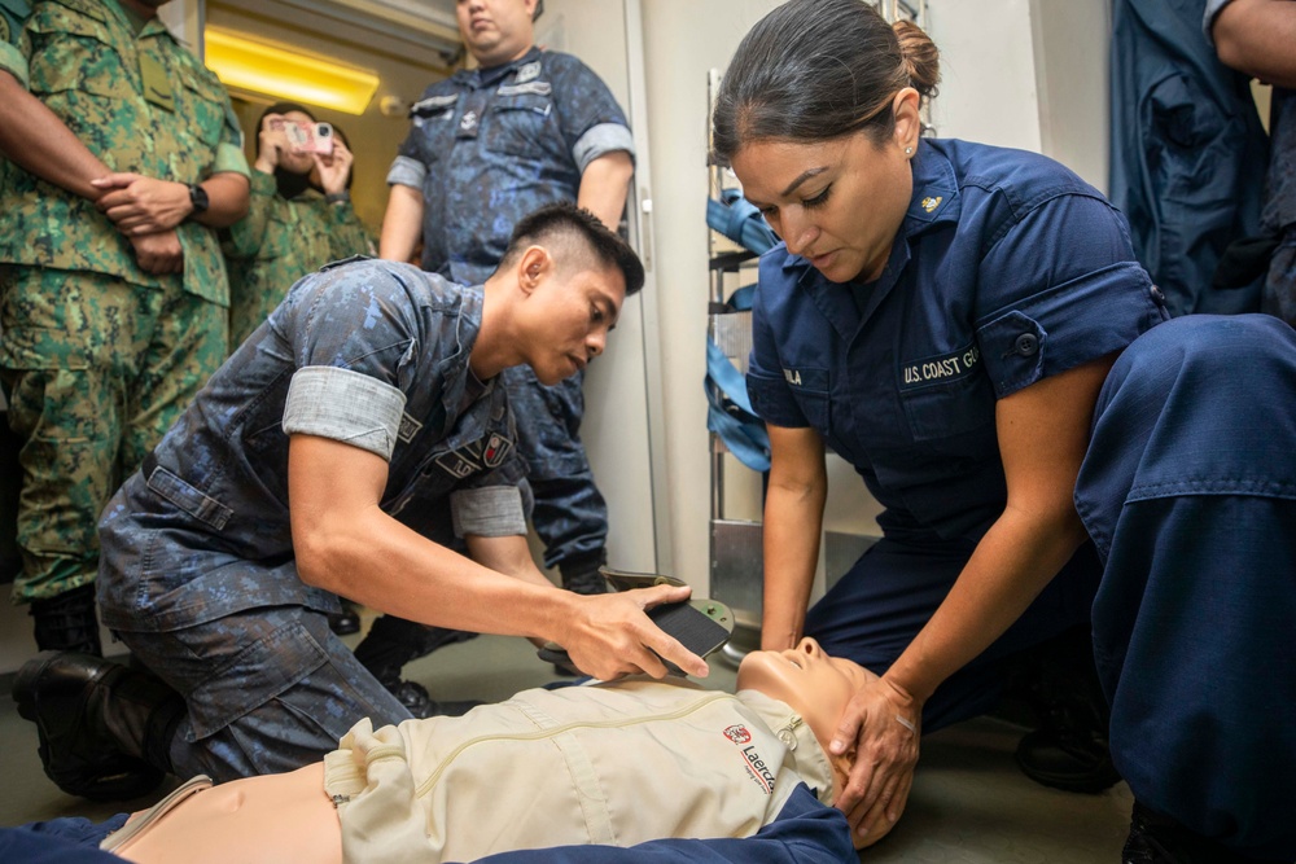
Operator: If you measured from the camera, how much farther would the camouflage trousers at (556, 466) be than the black combat boot at (99, 724) (inches)? A rough figure will do. Digits only.
Robot: 27
Operator: What depth would a depth sensor at the camera report for the rolled-up sleeve at (1062, 293) (inches)? A rough figure will do. Digits only.
Robot: 40
Operator: Report the depth value at the point at (66, 580). Report lengths in inches. A rough figure will do. Digits only.
Robot: 64
Operator: From the camera's viewpoint, is the point at (1159, 731) closer in than the person holding smartphone at (288, 216)?
Robot: Yes
